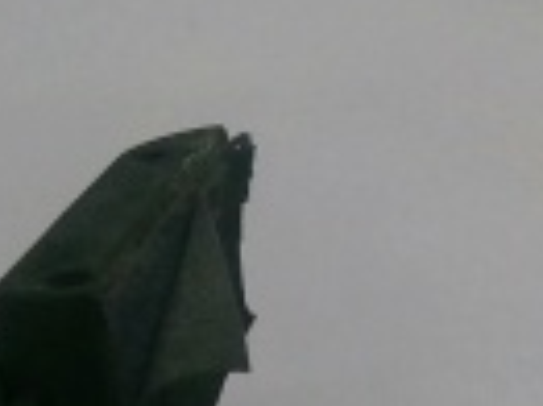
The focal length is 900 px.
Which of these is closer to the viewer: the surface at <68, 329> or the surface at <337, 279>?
surface at <68, 329>
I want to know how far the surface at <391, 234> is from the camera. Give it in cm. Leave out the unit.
21.2
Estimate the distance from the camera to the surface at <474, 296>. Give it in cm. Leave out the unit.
19.6
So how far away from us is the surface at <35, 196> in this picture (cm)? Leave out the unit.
22.0
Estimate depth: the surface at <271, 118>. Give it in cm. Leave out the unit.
24.7
